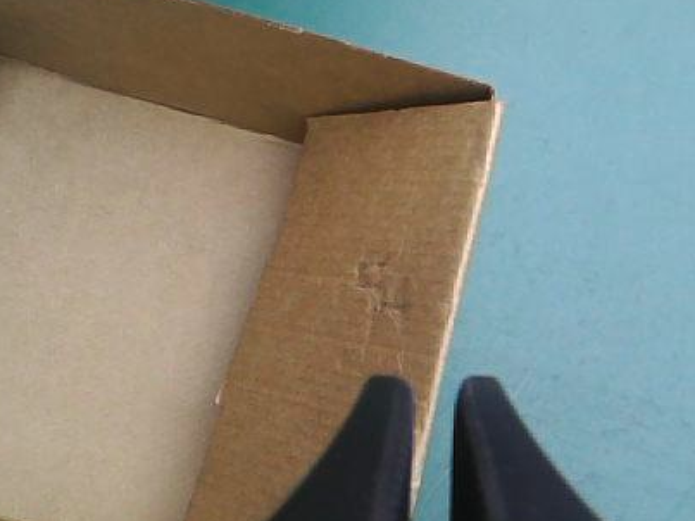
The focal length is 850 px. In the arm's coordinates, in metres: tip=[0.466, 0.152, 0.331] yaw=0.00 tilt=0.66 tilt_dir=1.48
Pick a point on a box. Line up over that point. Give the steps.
Box: at (190, 218)
Where the gripper would land: (382, 462)
Offset right in the image ~ -0.085 m
Offset up in the image ~ 0.098 m
Image right, in the arm's axes = (cos(yaw), sin(yaw)) = (cos(0.00), sin(0.00)) = (1.000, 0.000)
Image up, in the arm's axes = (-sin(yaw), cos(yaw)) = (0.000, 1.000)
Move = offset right * image right + offset up * image up = -0.085 * (1.000, 0.000) + 0.098 * (0.000, 1.000) = (-0.085, 0.098) m
Goal = tip + move = (0.466, 0.152) + (-0.085, 0.098) = (0.381, 0.250) m
Length of the move = sqrt((-0.085)**2 + 0.098**2) = 0.130 m
Lined up before moving (within 0.02 m)? 0.130 >= 0.02, so no
